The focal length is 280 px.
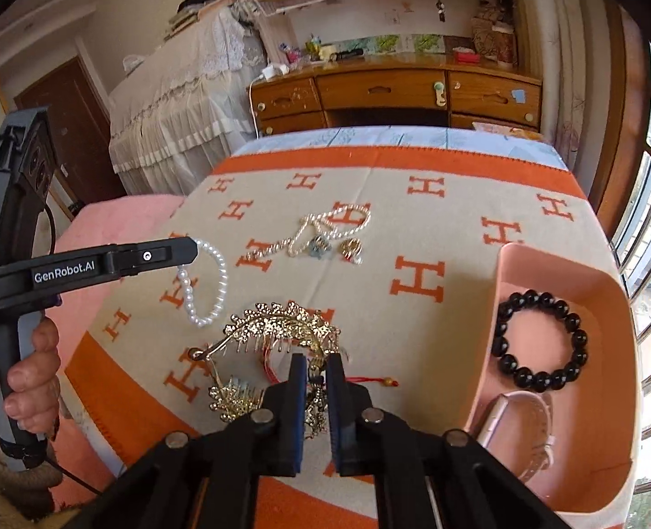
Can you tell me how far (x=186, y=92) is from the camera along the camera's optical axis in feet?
3.66

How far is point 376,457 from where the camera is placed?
0.200 feet

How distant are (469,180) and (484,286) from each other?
0.570 feet

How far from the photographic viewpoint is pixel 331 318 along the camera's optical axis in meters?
0.23

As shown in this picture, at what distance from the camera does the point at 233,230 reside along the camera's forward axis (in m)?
0.35

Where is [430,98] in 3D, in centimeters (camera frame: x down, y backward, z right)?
(-59.0, -80.5, 37.1)

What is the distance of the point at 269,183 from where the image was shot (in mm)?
420

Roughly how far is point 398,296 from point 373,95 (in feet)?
3.10

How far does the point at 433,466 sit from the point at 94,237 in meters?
1.34

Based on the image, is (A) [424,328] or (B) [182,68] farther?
(B) [182,68]

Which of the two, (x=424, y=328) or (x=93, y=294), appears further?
(x=93, y=294)

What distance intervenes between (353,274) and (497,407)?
0.17 m

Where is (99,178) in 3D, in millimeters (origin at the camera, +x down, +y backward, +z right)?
(-1049, -2256, -2516)

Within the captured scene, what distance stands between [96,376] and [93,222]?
1271mm

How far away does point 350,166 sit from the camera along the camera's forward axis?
397 millimetres

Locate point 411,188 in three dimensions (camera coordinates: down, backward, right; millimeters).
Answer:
(-96, -327, 108)

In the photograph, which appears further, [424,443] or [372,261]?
[372,261]

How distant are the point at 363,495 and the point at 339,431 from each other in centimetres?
11.2

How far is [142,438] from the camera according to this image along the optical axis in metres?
0.18

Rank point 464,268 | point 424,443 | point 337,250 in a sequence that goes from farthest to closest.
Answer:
1. point 337,250
2. point 464,268
3. point 424,443

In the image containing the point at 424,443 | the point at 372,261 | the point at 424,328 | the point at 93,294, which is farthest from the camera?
the point at 93,294

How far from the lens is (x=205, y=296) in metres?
0.28

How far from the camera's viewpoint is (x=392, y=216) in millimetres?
298
